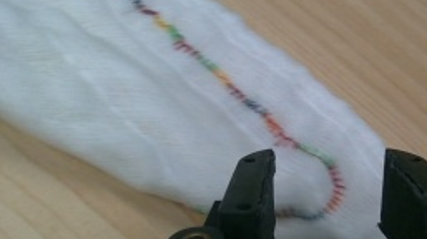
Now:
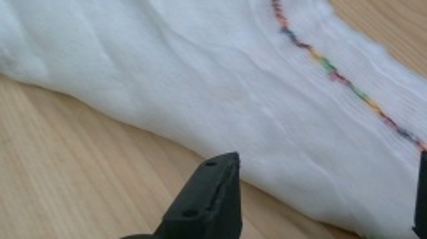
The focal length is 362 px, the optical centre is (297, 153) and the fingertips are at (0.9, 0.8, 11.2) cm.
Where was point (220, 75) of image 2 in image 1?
[26, 32]
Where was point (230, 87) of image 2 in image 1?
[39, 45]
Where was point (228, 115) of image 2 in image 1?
[33, 76]
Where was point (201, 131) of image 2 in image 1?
out of view
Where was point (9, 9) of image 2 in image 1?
out of view
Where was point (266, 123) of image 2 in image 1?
[83, 88]
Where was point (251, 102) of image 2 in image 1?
[66, 64]
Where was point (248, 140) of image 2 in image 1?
[58, 104]
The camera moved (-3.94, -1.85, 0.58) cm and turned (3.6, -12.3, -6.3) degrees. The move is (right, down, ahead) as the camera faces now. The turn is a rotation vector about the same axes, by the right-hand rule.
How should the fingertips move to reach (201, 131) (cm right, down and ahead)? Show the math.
Match in image 1: out of view, so can't triangulate
Estimated depth ≈ 13.8 cm
Right of the camera = (x − centre x) × depth / focal length = (201 − 297) × 13.8 / 362 = -3.7 cm
Down from the camera = (y − centre y) × depth / focal length = (131 − 153) × 13.8 / 362 = -0.8 cm
Offset = (right, down, depth) − fingertips = (-3.7, -0.8, 13.8) − (0.9, 0.8, 11.2) = (-4.6, -1.6, 2.6) cm
Would the fingertips close on that exact spot? no
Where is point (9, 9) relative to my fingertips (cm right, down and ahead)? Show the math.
Match in image 1: out of view, so can't triangulate
Estimated depth ≈ 15.5 cm
Right of the camera ≈ -12.5 cm
Down from the camera ≈ -6.3 cm
Offset = (right, down, depth) − fingertips = (-12.5, -6.3, 15.5) − (0.9, 0.8, 11.2) = (-13.4, -7.1, 4.3) cm
Would the fingertips close on that exact spot? no
